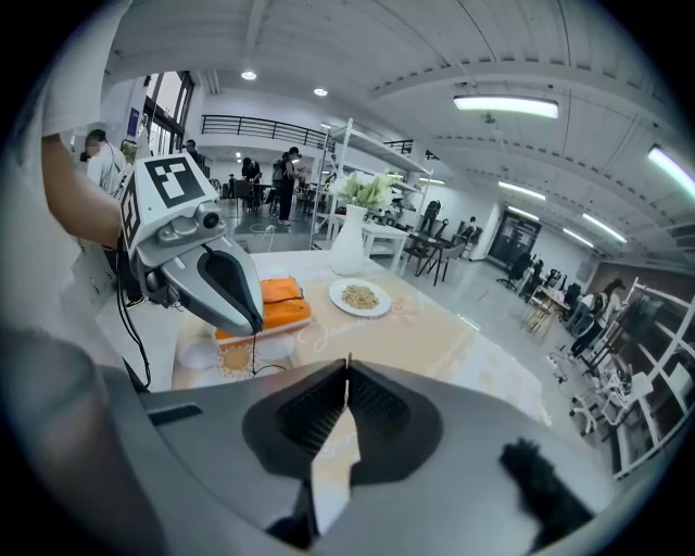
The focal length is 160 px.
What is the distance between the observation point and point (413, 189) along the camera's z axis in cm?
265.9

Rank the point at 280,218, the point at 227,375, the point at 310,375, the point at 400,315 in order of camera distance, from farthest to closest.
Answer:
the point at 280,218 > the point at 400,315 > the point at 227,375 > the point at 310,375

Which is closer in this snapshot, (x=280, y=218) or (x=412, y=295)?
(x=412, y=295)

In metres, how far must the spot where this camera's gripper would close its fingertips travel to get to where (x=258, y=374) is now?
0.168

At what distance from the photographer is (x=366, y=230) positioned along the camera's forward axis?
153.9 centimetres

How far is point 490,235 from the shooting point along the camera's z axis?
14.889 ft

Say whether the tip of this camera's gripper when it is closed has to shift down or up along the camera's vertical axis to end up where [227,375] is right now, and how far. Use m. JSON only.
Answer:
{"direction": "down", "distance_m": 0.079}

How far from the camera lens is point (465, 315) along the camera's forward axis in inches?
78.60

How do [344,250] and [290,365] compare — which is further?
[344,250]

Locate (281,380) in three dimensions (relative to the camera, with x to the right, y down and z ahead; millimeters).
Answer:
(-36, 51, 71)

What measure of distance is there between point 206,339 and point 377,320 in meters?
0.322

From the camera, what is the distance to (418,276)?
2.829 metres

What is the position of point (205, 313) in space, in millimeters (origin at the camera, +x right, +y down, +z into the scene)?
(-132, 31, 115)

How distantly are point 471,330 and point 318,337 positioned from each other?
1.291 feet

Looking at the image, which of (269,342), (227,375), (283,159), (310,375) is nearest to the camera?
(310,375)

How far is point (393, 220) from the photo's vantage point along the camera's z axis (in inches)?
109.52

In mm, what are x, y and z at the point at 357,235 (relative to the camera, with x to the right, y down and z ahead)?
(16, -128, 465)

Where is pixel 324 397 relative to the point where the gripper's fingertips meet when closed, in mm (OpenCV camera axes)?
(-8, 10, -32)

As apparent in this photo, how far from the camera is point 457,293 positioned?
8.298ft

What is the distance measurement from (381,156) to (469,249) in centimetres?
434.9

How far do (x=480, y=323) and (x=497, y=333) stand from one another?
0.293m

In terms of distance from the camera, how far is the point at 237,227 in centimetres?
253.9

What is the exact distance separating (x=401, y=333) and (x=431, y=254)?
269.5 centimetres

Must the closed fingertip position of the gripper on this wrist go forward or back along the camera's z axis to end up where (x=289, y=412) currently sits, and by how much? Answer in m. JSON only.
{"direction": "back", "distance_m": 0.057}

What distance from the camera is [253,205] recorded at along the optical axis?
10.602ft

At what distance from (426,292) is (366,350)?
2.353m

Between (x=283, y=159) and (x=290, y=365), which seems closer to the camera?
(x=290, y=365)
